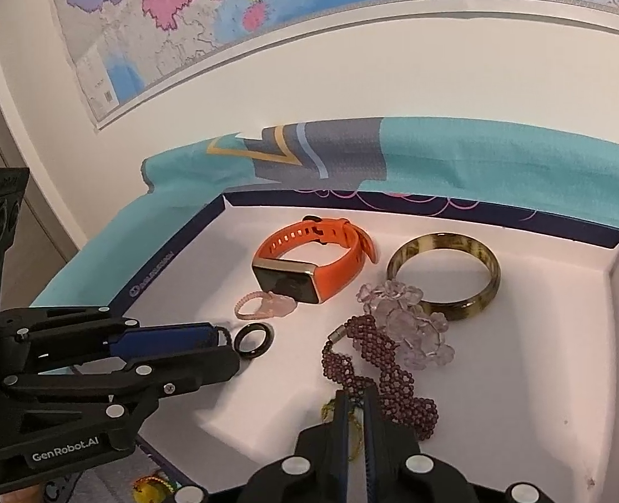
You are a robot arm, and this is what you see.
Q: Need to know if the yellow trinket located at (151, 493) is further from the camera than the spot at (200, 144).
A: Nope.
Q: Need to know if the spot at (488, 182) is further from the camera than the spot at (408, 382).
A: Yep.
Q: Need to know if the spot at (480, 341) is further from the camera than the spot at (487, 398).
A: Yep.
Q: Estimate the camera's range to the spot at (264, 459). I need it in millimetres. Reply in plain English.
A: The distance between the lens and the spot at (264, 459) is 124 mm.
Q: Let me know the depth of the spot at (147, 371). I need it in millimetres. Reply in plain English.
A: The depth of the spot at (147, 371) is 120 mm.
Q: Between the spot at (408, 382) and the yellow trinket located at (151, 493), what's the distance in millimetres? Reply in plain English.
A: The vector from the spot at (408, 382) to the yellow trinket located at (151, 493) has a length of 132 mm.
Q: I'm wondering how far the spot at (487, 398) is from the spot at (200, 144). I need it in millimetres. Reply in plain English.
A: The spot at (487, 398) lies at a distance from the spot at (200, 144) of about 443 mm.
